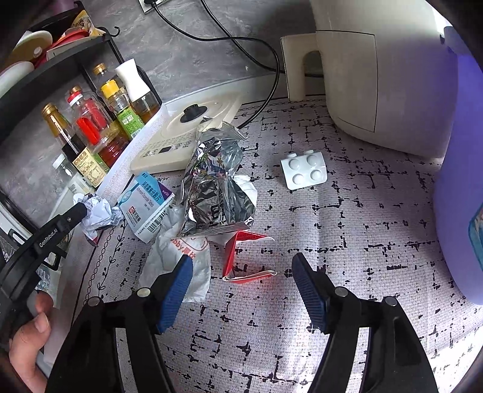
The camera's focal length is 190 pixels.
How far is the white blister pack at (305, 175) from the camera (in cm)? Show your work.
Actual size: about 3.1 cm
Endpoints: (301, 155), (308, 187)
Size in the image = sqrt((308 - 301)^2 + (187 - 155)^2) = 33 px
Depth = focal length * actual size / size in the image = 190 * 3.1 / 33 = 17.8 cm
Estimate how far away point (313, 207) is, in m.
0.157
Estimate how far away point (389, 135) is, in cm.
14.3
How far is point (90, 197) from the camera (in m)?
0.183
